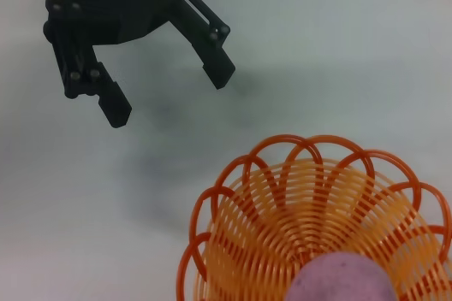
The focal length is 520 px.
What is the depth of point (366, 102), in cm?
36.2
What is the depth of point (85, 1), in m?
0.289
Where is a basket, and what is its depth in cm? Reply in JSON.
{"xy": [288, 213], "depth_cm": 27.6}
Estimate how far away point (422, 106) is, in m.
0.357
